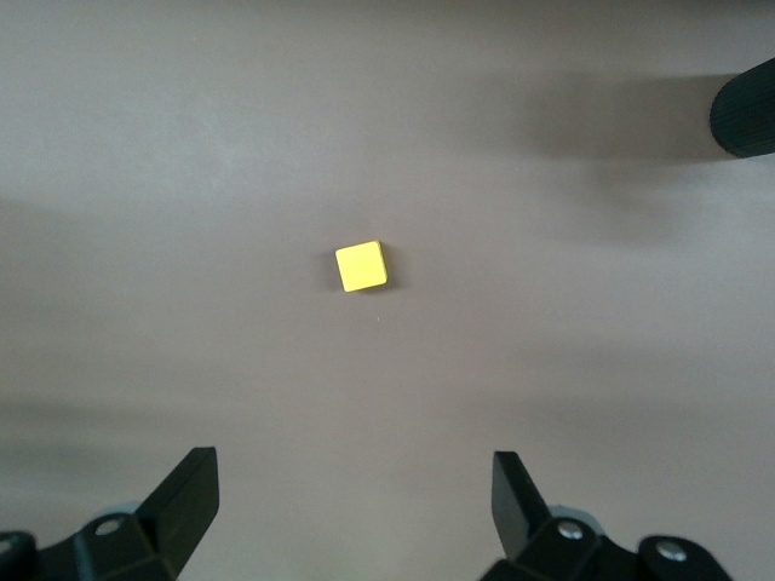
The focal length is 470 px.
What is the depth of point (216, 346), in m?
0.610
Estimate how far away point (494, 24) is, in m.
0.538
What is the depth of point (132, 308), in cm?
60.8
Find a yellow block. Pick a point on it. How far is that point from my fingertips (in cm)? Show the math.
Where the fingertips would meet: pixel (359, 462), depth ≈ 16.4 cm
Yellow block: pixel (361, 263), depth ≈ 53.6 cm
Ahead = object depth - fingertip depth = 53.6 - 16.4 = 37.2 cm
Right of the fingertips ≈ -2.2 cm
Down from the fingertips ≈ -9.3 cm
Distance = √(ahead² + right² + down²) = √(37.2² + (-2.2)² + (-9.3)²) = 38.4 cm
